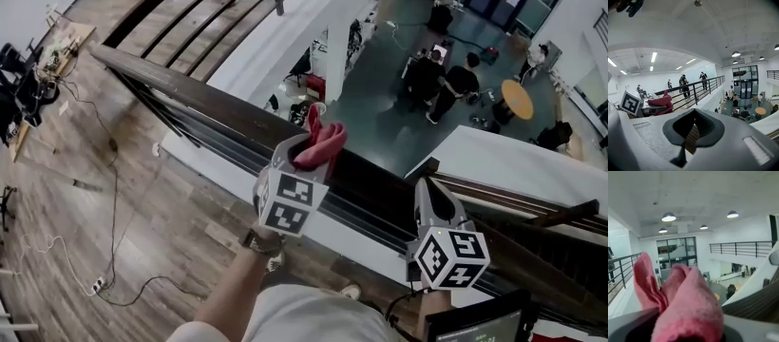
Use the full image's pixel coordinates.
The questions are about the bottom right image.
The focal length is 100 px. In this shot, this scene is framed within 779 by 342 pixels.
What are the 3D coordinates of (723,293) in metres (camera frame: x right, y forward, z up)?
(2.265, 6.776, -2.611)

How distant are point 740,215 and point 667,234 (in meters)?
5.226

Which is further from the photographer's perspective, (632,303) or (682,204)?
(682,204)

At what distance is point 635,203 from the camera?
144.52 inches

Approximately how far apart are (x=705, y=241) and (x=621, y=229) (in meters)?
6.733

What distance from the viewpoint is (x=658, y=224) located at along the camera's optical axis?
22.469 feet

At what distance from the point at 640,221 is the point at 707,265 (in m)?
6.755

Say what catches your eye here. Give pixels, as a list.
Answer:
- cloth [682, 319]

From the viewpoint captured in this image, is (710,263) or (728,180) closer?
(728,180)

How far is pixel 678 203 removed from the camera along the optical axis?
194.38 inches

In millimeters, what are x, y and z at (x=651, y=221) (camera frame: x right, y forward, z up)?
(-2938, 6191, 2603)

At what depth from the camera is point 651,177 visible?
254.7cm

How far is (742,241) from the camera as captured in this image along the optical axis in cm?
565.2

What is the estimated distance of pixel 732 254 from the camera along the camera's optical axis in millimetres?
6531

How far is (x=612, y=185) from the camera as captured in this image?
139.9 centimetres

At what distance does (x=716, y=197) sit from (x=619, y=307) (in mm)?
5989

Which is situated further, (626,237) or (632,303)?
(626,237)

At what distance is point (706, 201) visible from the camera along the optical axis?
5.117 metres
